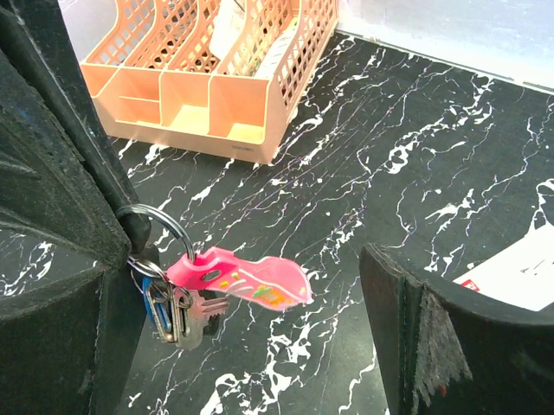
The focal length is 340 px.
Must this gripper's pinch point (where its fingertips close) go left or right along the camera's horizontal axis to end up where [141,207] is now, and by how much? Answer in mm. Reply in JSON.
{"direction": "left", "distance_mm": 35}

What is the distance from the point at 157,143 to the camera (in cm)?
51.9

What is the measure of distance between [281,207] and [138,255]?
0.299 meters

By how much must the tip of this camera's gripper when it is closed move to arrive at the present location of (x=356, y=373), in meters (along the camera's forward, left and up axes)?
(0.161, -0.080, -0.132)

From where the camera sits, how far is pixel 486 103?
0.428m

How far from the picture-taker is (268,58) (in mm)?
516

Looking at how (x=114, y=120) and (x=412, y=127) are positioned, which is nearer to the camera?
(x=412, y=127)

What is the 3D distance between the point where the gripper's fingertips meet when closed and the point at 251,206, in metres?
0.279

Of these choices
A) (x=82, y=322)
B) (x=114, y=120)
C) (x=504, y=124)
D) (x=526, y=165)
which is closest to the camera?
(x=82, y=322)

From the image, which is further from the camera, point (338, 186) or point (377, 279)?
point (338, 186)

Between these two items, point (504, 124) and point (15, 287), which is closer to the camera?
point (504, 124)

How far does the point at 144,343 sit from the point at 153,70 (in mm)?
351

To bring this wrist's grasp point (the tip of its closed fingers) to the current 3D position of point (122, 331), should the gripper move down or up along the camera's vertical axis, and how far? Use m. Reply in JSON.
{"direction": "down", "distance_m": 0.022}

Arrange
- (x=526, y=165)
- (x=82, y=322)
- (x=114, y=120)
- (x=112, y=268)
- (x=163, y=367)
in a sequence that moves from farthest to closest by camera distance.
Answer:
1. (x=114, y=120)
2. (x=526, y=165)
3. (x=163, y=367)
4. (x=112, y=268)
5. (x=82, y=322)

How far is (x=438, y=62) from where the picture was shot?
48.1 cm

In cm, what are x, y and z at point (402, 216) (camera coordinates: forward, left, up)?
(37.7, -13.9, -0.6)

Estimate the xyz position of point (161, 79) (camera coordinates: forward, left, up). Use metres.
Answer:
(0.456, 0.156, 0.177)

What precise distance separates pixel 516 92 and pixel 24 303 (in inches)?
20.89

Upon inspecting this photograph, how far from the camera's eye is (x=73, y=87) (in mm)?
93

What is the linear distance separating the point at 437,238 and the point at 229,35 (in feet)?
1.333

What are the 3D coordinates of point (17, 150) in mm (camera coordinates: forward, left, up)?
(89, 68, 16)

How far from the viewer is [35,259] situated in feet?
1.508

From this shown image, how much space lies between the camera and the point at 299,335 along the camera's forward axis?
1.105ft

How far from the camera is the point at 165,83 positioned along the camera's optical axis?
1.520 ft

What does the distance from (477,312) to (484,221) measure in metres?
0.333

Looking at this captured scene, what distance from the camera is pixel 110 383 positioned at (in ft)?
0.333

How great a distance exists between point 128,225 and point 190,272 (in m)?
0.026
